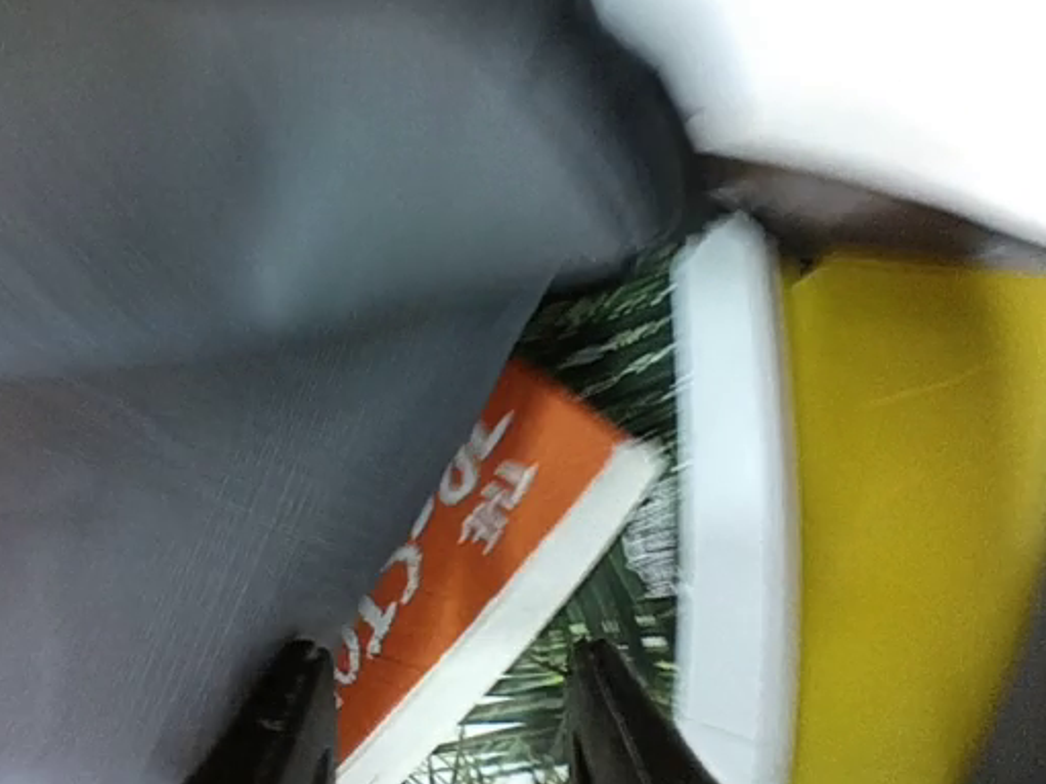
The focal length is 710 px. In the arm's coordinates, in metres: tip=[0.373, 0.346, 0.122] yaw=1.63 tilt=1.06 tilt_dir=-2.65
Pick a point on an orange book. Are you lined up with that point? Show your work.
Orange book: at (535, 496)
Where the gripper would land if lowered vertically: (634, 647)
Error right in the picture ≈ -0.011 m
Error up in the picture ≈ 0.033 m
Picture right, in the arm's axes = (cos(yaw), sin(yaw)) = (cos(1.63), sin(1.63)) = (-0.059, 0.998)
Picture up, in the arm's axes = (-sin(yaw), cos(yaw)) = (-0.998, -0.059)
Move = error right * picture right + error up * picture up = -0.011 * (-0.059, 0.998) + 0.033 * (-0.998, -0.059) = (-0.032, -0.013) m
Target = tip + move = (0.373, 0.346) + (-0.032, -0.013) = (0.341, 0.333) m
Distance to move = sqrt((-0.032)^2 + (-0.013)^2) = 0.035 m
Lined up (within 0.02 m)? 0.035 >= 0.02, so no
